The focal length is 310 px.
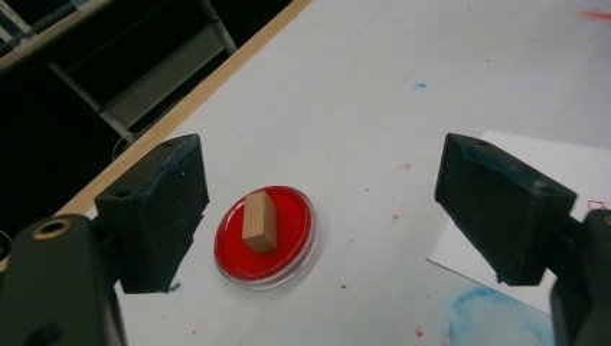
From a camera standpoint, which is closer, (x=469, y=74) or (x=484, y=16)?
(x=469, y=74)

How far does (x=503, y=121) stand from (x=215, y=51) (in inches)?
67.40

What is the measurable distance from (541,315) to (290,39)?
1.371 feet

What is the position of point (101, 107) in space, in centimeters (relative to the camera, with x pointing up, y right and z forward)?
(30.0, -92.8, 141.1)

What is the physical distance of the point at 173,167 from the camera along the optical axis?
3.31 inches

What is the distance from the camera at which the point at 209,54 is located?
1668mm

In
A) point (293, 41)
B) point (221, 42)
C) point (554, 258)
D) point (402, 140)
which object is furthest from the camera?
point (221, 42)

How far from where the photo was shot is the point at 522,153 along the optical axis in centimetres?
20.4

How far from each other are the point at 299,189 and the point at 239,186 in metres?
0.06

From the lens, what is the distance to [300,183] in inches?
10.28

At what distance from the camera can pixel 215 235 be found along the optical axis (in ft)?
0.85

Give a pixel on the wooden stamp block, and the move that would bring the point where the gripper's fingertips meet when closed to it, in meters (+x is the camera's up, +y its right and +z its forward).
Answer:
(260,221), offset (-0.035, -0.034, 0.092)

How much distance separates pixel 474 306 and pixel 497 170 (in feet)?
0.37

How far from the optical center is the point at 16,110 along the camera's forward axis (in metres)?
1.23

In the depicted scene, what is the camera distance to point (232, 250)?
224 mm

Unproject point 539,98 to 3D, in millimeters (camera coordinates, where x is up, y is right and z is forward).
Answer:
(54, 171, 226)

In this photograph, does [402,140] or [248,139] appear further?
[248,139]

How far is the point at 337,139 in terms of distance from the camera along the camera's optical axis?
279 millimetres
